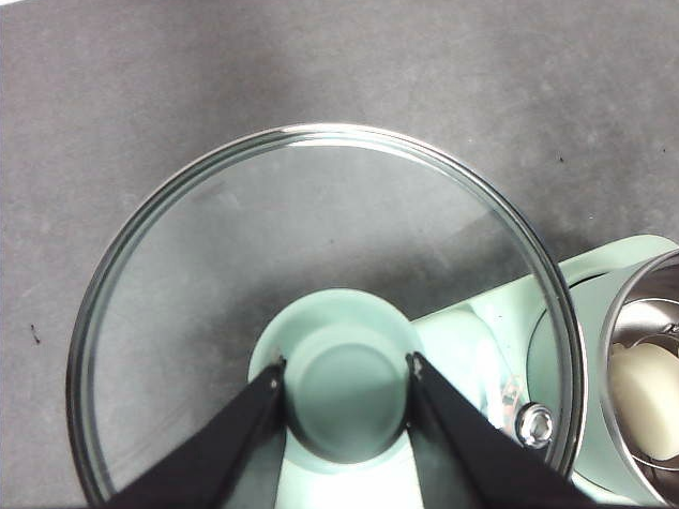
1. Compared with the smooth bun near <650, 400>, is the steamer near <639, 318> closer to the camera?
No.
